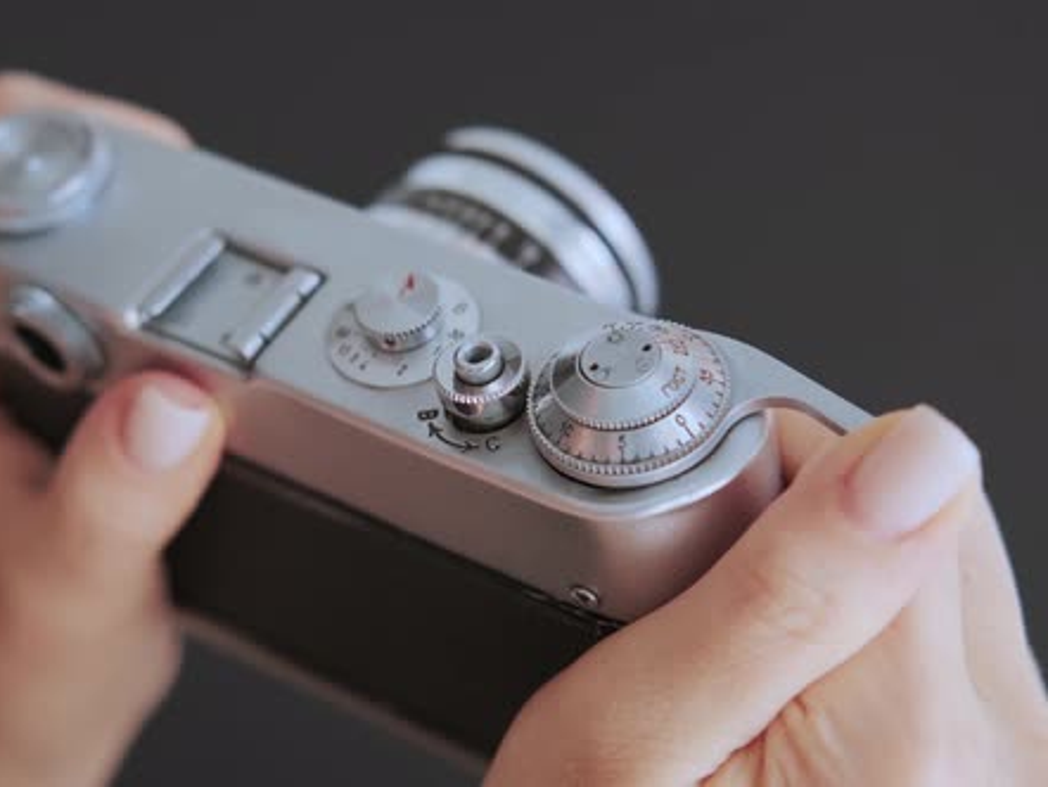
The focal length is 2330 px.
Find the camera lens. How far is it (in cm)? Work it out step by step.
Pixel: (525, 214)
Edges: (411, 167), (657, 278)
Span in pixels = sqrt((657 - 411)^2 + (278 - 167)^2) = 270 px
Real span ≈ 4.0 cm
Distance from the camera = focal length * real span / span in pixels = 2330 * 4.0 / 270 = 34.5 cm
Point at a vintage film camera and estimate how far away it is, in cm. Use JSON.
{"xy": [382, 397], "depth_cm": 31.4}
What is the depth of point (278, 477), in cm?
33.9
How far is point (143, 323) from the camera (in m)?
0.334
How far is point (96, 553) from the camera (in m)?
0.352
